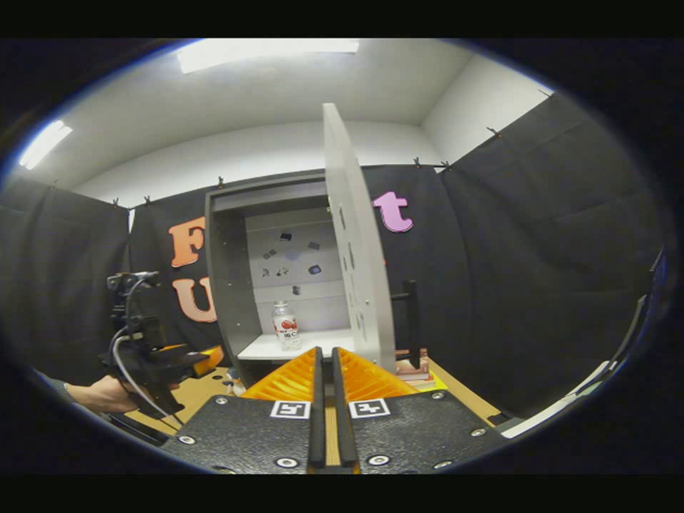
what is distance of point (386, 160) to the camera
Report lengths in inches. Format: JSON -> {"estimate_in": 68.3}
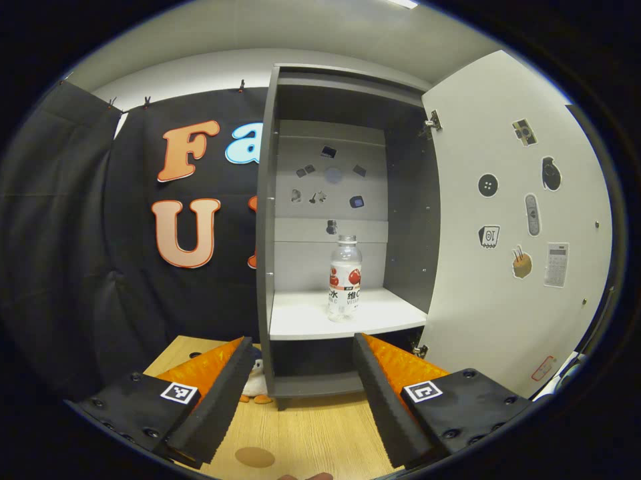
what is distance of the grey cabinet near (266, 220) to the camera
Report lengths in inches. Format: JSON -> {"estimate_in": 12.8}
